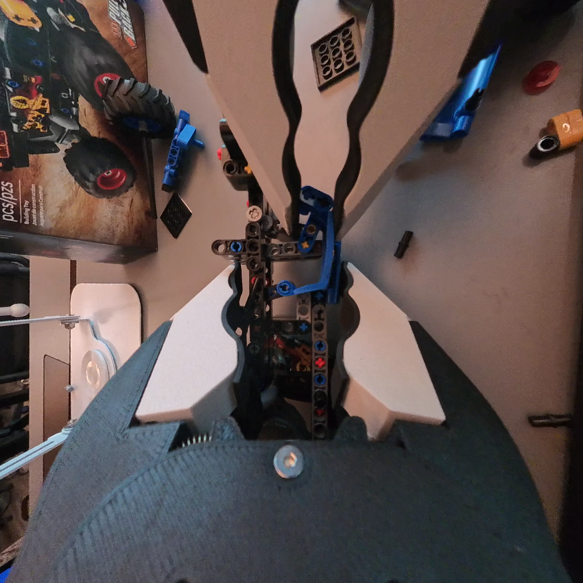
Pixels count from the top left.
If you measured from the camera, would the point at <175, 118> or the point at <337, 80> be closer?
A: the point at <175, 118> B: the point at <337, 80>
Answer: B
Need depth of the point at <149, 278> from the camera.
A: 0.267 m B: 0.486 m
Answer: A
Need the farther of the point at <385, 378> and the point at <347, 206> from the camera.
A: the point at <385, 378> B: the point at <347, 206>
Answer: B
